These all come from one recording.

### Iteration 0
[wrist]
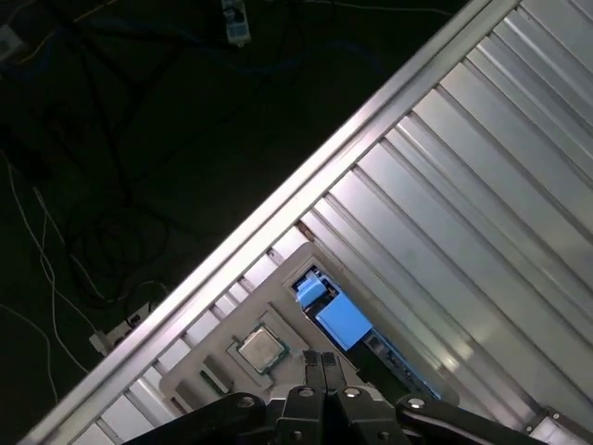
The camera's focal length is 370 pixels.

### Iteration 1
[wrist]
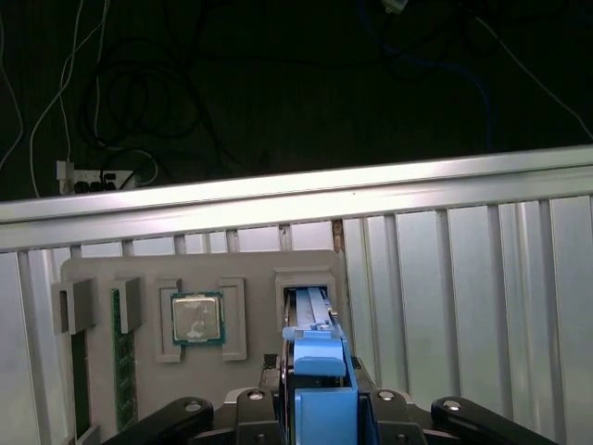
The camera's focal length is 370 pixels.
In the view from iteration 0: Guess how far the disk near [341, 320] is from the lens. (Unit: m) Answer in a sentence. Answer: It's roughly 0.21m from the lens.
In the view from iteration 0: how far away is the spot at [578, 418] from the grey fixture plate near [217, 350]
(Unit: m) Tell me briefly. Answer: Estimated: 0.36m.
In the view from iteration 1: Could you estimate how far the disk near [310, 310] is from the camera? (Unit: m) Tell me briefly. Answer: Roughly 0.19m.
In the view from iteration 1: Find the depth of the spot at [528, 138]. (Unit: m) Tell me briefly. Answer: Depth: 1.13m.
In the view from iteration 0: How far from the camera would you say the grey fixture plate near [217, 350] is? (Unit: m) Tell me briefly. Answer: Roughly 0.35m from the viewpoint.
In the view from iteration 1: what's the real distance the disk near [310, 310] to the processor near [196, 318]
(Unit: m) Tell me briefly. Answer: About 0.11m.
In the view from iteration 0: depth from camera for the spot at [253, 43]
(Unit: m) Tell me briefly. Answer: Roughly 1.23m from the viewpoint.
